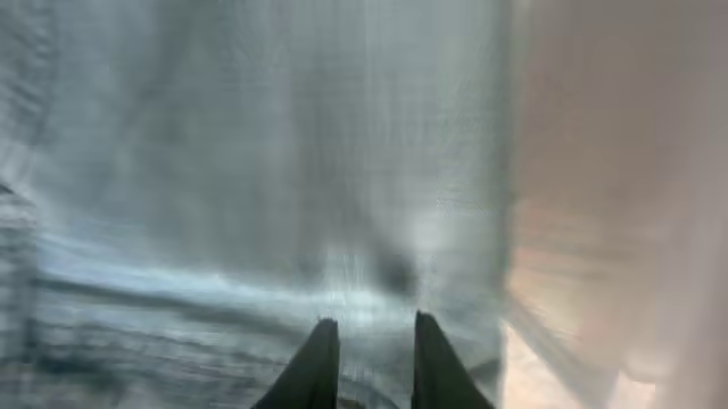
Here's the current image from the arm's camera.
1. From where this photo was taken, how far away is the spot at pixel (x=181, y=184)?
Maybe 160 millimeters.
2. What's the depth to the spot at pixel (x=141, y=31)?
The spot at pixel (x=141, y=31) sits about 144 millimeters away.
3. So how far away from us is the spot at pixel (x=712, y=156) in this picture?
Depth: 152 millimeters.
4. Can you estimate how far the spot at pixel (x=433, y=223) is from the spot at pixel (x=712, y=156)?
Roughly 119 millimeters.
